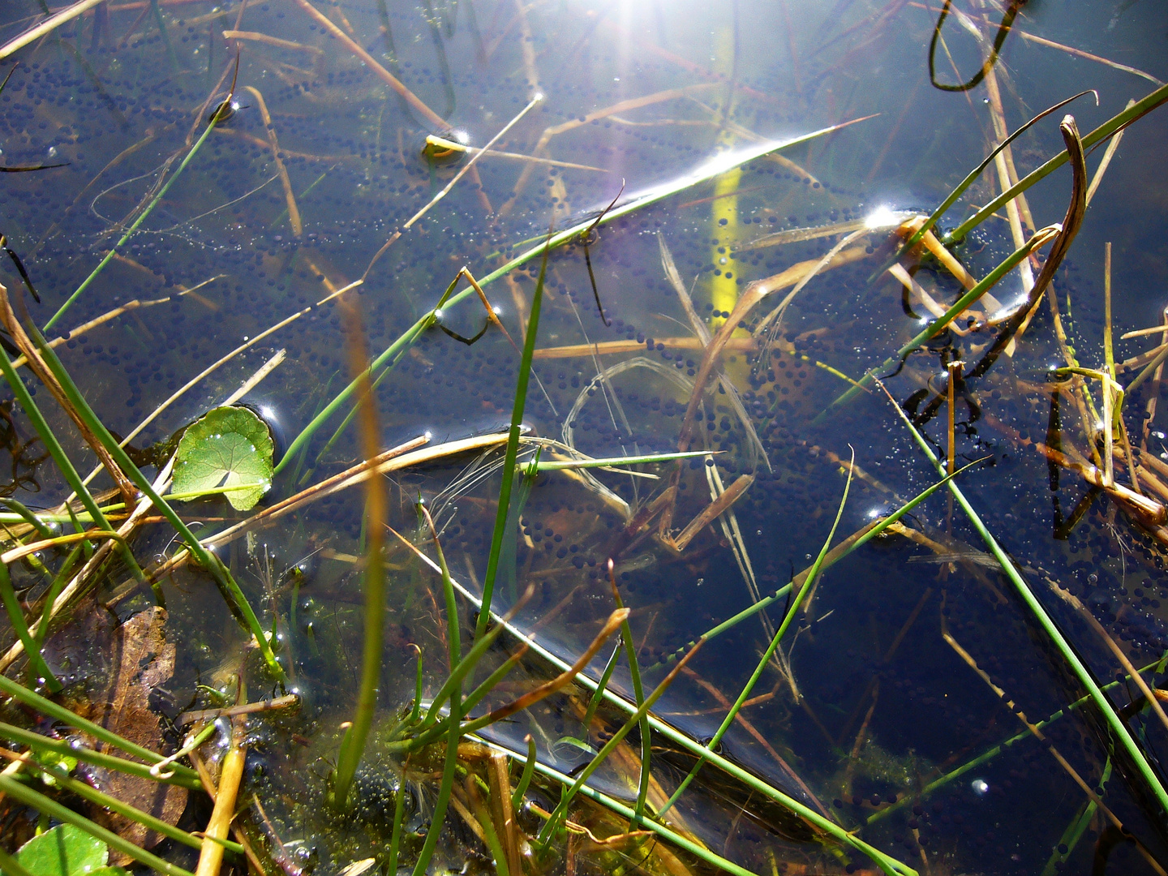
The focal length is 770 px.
The Euclidean distance from the green lily-pad-like leaf near [225, 456] to the dry brown grass blade near [637, 347] measures 135mm.
From the viewpoint of this photo, the green lily-pad-like leaf near [225, 456] is 238mm away.
The breadth of the green lily-pad-like leaf near [225, 456] is about 31mm.
